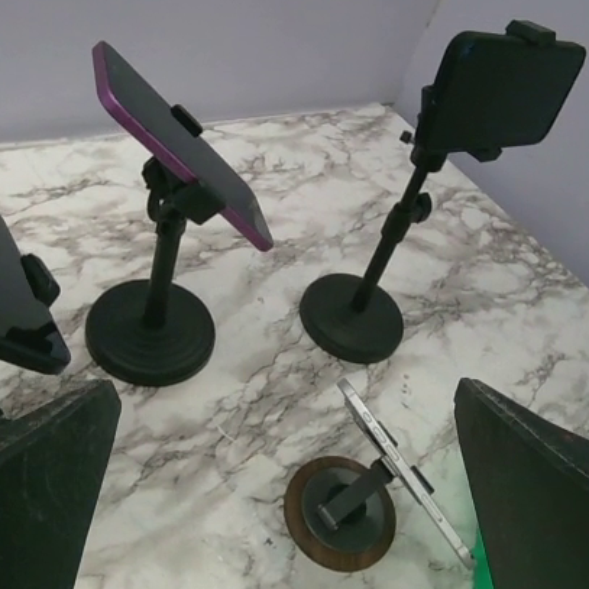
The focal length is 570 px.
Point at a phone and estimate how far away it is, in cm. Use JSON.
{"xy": [138, 107], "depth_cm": 29.6}
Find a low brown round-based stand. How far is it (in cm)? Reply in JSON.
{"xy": [353, 546], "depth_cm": 43.2}
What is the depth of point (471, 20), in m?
0.83
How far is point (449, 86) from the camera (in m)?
0.34
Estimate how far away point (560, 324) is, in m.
0.71
